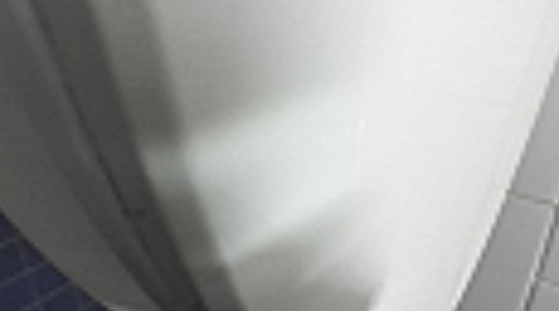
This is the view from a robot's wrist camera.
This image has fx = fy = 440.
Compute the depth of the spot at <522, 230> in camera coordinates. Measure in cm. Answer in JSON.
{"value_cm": 42.7}
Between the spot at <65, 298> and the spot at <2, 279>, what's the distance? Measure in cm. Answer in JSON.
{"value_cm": 9.8}
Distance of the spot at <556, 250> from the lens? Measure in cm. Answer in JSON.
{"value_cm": 41.5}
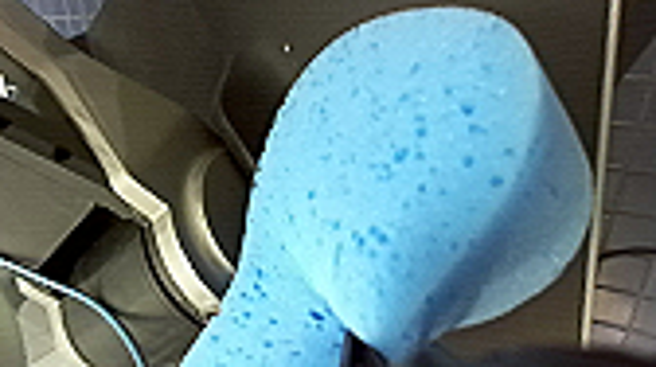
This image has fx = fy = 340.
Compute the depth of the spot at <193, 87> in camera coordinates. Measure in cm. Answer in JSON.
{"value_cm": 30.0}
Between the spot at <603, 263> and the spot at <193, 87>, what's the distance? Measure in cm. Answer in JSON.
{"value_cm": 51.9}
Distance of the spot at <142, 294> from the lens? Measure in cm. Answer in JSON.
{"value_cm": 18.7}
